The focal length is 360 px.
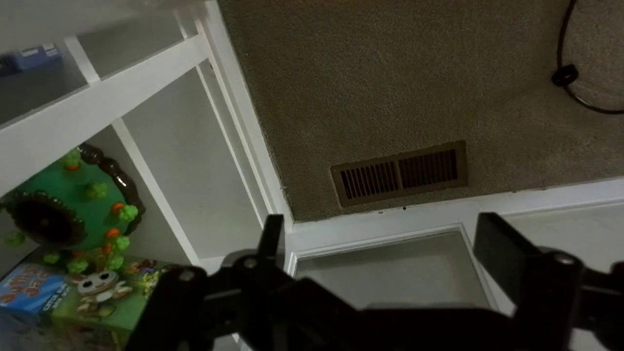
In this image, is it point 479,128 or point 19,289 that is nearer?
point 19,289

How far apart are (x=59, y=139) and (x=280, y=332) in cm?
37.4

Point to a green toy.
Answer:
(73, 199)

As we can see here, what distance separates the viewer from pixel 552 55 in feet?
2.404

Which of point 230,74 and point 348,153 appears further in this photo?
point 348,153

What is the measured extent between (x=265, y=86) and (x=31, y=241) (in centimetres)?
52.7

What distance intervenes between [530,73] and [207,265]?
89.6 cm

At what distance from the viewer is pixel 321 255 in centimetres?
84.0

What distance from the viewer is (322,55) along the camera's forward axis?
77.7 centimetres

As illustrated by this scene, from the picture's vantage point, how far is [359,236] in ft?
2.704

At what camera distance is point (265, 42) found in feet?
2.545

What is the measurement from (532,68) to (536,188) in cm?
31.3

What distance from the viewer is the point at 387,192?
0.948 metres

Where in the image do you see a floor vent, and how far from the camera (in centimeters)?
[399, 172], 91.4 centimeters

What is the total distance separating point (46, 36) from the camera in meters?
0.405

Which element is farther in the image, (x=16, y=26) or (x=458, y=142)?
(x=458, y=142)

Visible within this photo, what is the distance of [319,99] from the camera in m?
0.831

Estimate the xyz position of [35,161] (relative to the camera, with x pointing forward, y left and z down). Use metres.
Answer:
(0.335, 0.261, -0.016)

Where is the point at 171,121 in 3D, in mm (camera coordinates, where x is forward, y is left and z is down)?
(775, 309, -124)
